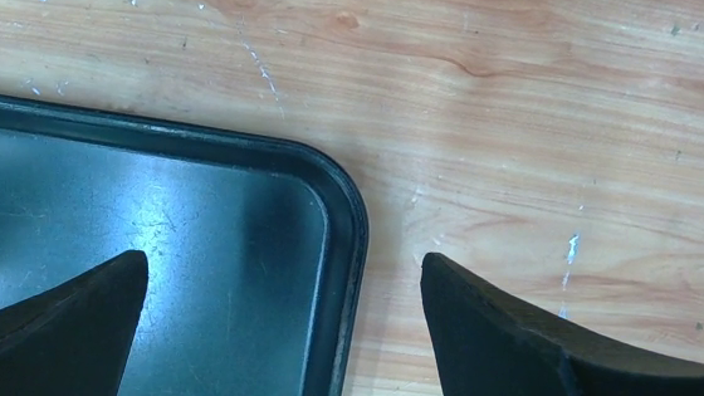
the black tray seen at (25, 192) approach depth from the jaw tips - 64 mm
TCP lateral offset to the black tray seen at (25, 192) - Left by 119 mm
